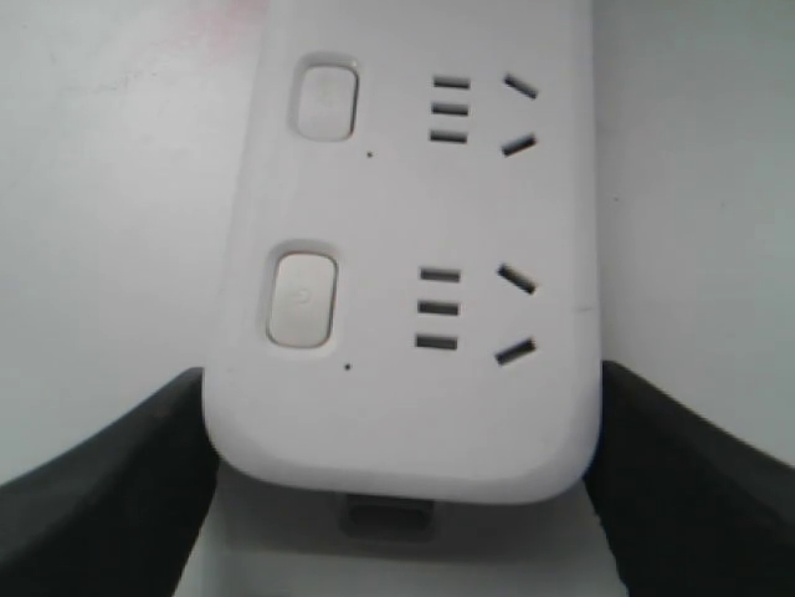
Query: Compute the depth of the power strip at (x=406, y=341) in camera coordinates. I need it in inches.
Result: approx. 3.8 in
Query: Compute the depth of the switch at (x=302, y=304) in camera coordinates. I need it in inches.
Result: approx. 3.9 in
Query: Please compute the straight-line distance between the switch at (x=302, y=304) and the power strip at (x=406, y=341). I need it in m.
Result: approx. 0.018 m
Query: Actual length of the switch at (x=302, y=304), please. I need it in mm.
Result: approx. 16 mm
